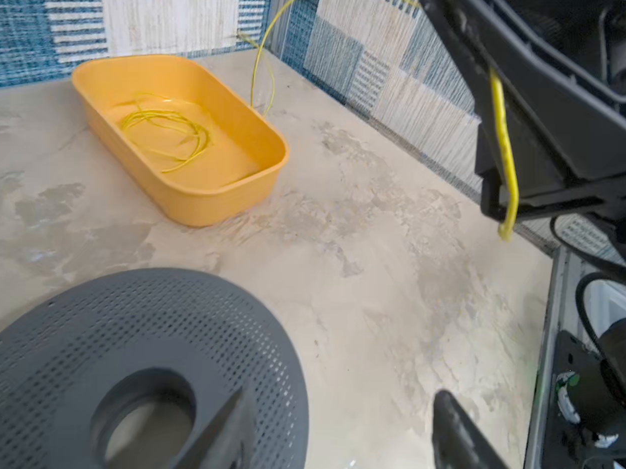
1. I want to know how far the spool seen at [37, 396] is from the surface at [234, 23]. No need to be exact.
The distance of the spool seen at [37, 396] from the surface at [234, 23] is about 27in.
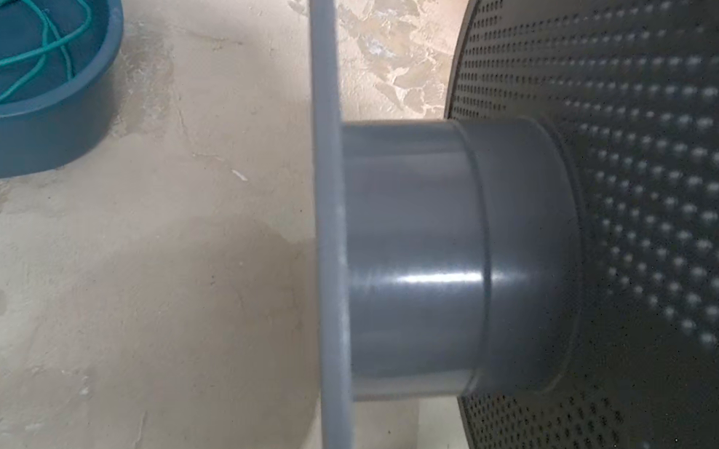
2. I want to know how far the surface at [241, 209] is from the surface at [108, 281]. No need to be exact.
The distance of the surface at [241, 209] from the surface at [108, 281] is about 3in.
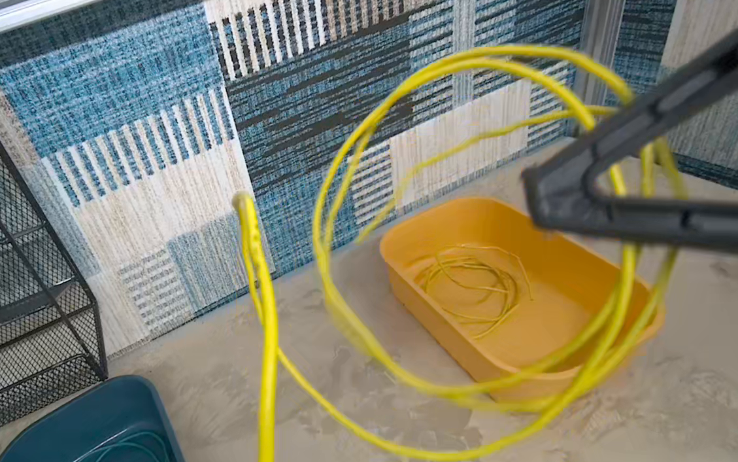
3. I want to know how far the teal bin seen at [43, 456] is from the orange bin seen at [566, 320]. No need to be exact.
The distance of the teal bin seen at [43, 456] from the orange bin seen at [566, 320] is about 21in.
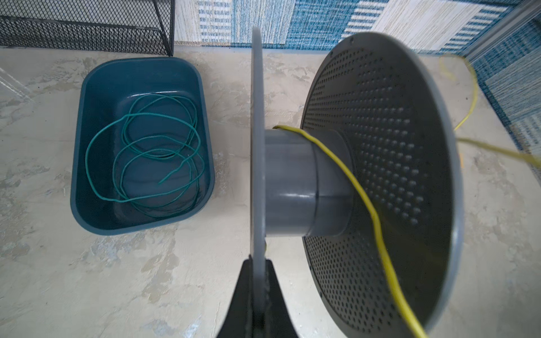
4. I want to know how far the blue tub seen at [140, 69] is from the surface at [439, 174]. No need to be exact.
The distance of the blue tub seen at [140, 69] from the surface at [439, 174] is about 15in.
